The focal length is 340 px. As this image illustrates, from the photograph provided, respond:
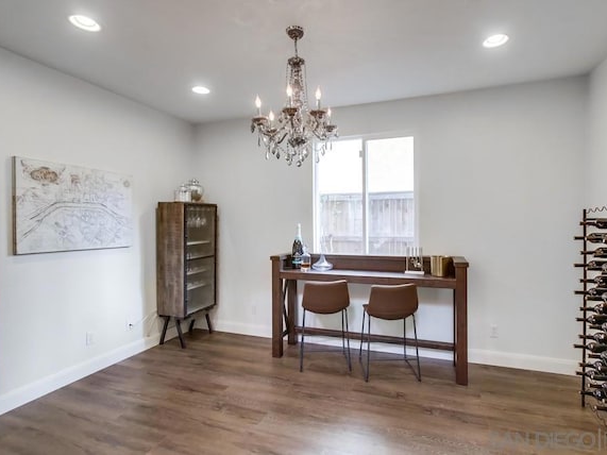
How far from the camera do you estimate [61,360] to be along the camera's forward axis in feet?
9.82

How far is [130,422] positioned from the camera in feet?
8.01

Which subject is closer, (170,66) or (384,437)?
(384,437)

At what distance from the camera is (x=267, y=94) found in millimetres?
3428

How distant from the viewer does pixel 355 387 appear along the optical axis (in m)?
2.90

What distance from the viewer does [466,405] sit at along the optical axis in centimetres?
257

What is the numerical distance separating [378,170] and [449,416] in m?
2.41

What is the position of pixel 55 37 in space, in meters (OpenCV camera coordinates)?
(-1.73, -1.33, 2.42)

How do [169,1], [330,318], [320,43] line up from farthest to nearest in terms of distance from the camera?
1. [330,318]
2. [320,43]
3. [169,1]

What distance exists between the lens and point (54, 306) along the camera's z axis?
293 centimetres

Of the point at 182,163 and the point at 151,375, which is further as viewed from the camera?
the point at 182,163

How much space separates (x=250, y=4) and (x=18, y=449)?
3.08 meters

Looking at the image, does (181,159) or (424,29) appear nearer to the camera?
(424,29)

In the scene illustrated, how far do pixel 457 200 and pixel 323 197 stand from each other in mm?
1461

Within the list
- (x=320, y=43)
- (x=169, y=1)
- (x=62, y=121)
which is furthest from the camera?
(x=62, y=121)

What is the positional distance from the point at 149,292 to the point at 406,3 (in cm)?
369

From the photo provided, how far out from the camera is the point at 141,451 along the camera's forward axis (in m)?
2.13

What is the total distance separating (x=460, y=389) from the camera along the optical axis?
2820 mm

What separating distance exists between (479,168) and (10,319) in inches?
166

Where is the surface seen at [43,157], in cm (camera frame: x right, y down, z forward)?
(-215, -58, 286)

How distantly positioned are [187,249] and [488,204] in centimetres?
325

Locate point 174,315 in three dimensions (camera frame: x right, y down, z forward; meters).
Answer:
(-1.44, 0.98, 3.85)

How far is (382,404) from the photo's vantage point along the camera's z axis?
8.60ft
